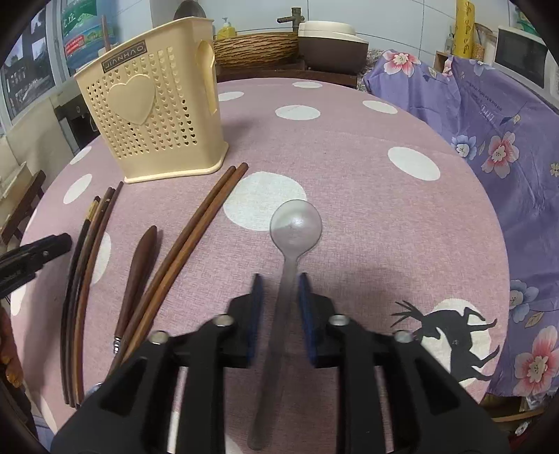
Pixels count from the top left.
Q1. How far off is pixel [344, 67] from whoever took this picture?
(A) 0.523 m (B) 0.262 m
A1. A

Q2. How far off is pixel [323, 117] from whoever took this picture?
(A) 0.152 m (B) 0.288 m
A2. B

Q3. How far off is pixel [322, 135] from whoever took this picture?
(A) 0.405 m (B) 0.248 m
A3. B

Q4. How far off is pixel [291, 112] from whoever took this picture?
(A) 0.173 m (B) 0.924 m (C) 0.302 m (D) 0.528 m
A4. C

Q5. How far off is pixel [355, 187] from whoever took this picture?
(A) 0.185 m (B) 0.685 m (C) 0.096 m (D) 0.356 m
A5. A

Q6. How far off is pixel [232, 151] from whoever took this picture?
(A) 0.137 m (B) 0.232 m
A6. B

